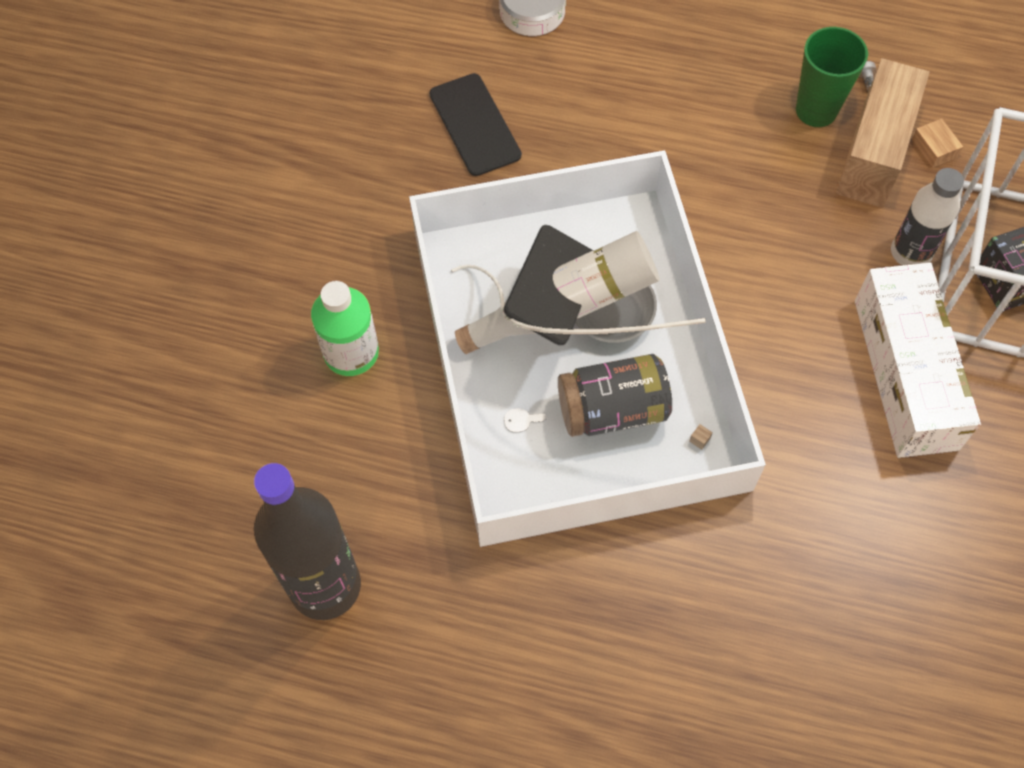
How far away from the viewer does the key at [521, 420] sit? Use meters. 1.38
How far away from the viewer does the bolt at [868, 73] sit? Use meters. 1.57
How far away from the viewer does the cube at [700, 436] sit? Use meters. 1.36
